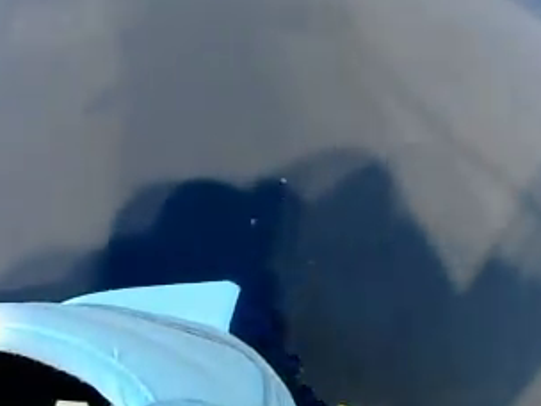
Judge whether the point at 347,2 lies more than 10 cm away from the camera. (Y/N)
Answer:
Y.
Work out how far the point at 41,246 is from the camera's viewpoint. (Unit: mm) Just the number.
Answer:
154
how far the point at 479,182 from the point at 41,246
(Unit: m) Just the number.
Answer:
0.222
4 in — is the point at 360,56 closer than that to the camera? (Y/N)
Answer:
N.
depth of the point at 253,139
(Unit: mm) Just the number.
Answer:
171
